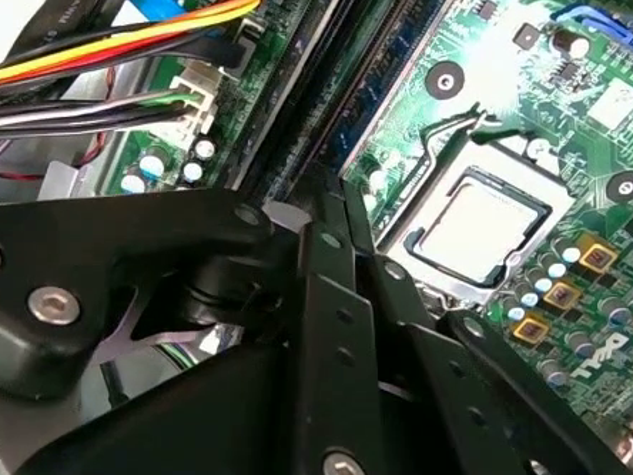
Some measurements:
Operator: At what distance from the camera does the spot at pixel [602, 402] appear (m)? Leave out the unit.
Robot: 0.249
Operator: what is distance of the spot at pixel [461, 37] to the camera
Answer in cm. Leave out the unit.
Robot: 17.0
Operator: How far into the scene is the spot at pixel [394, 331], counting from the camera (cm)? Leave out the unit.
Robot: 10.9
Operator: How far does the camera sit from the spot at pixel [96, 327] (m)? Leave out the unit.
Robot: 0.073
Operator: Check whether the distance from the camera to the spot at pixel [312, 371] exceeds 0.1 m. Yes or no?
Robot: No
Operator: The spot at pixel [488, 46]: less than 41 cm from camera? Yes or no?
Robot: Yes
